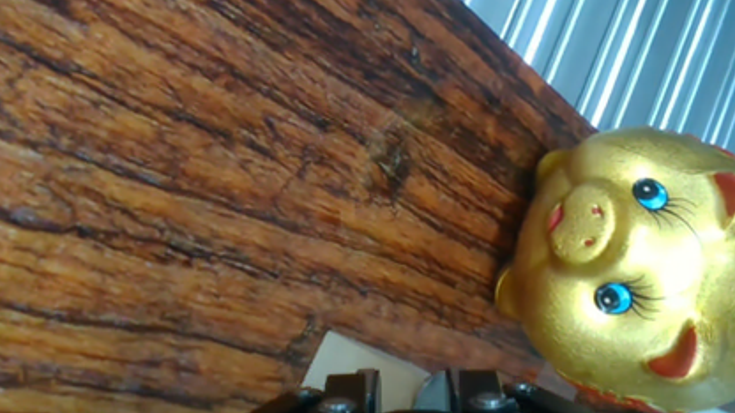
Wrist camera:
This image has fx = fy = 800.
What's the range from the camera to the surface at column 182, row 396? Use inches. 11.0 inches
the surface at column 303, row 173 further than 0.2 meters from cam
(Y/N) Y
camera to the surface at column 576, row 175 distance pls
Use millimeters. 336 millimeters
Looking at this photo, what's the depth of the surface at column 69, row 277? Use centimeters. 23.9 centimeters
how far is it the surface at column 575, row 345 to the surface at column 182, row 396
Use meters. 0.159 meters
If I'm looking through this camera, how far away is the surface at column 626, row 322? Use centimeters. 32.1 centimeters
